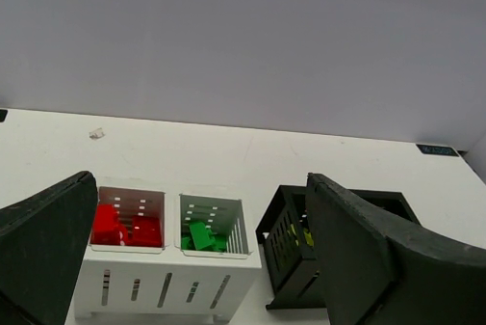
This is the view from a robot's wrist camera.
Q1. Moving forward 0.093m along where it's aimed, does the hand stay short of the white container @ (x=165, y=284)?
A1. Nope.

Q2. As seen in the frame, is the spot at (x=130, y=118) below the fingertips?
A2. Nope.

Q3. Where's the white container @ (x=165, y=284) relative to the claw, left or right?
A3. left

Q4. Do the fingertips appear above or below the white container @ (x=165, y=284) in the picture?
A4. Above.

